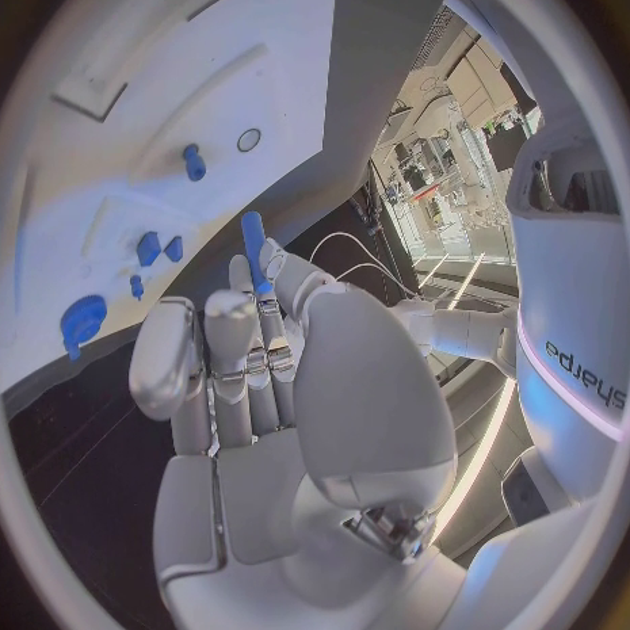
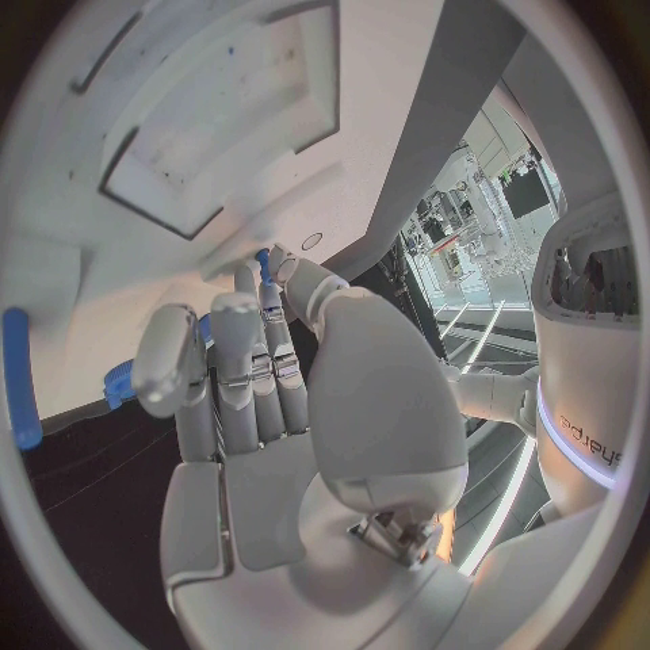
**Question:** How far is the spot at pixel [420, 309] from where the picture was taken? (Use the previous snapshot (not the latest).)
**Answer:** Approximately 40.3 centimetres.

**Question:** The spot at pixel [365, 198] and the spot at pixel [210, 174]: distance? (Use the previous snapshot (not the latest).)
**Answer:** Approximately 63.1 centimetres.

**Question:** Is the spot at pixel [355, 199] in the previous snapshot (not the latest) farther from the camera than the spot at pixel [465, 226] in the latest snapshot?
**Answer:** No.

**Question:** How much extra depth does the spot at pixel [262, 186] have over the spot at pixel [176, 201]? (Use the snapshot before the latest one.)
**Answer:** Approximately 8.5 centimetres.

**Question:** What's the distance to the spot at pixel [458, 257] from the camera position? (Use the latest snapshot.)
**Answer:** Approximately 264.2 centimetres.

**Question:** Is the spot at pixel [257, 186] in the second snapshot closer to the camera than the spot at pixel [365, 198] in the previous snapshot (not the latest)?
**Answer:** Yes.

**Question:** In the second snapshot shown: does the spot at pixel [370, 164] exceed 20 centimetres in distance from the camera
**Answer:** No.

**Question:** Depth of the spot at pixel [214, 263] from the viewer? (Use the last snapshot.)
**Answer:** Approximately 10.8 centimetres.

